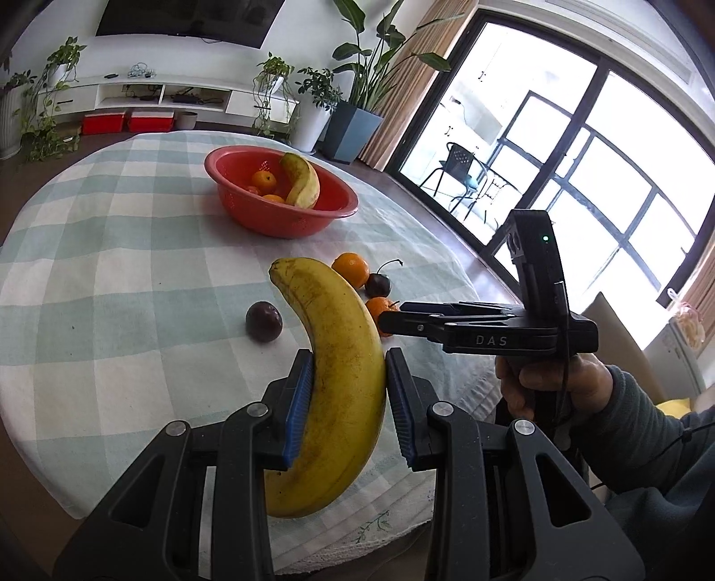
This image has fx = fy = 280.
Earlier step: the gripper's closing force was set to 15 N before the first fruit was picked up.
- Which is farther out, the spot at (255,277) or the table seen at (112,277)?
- the spot at (255,277)
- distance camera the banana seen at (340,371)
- 0.107 m
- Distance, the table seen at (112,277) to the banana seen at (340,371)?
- 0.202 m
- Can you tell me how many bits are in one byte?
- Eight bits
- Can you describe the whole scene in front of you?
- You are in a bright living room, with a banana between your gripper's jaws above a table covered by a checked cloth. A red bowl with fruit sits on the table, more small fruit lies on the cloth, and a person's hand holds another black gripper on the right. Behind the table are potted plants, a white TV cabinet and large windows.
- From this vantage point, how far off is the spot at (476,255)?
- 2.179 m
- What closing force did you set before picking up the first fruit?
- The closing force was set to 15 N.
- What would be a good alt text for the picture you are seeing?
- A black gripper holds a banana over a checked tablecloth with a red fruit bowl nearby.
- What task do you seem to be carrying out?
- Sorting fruit into a bowl
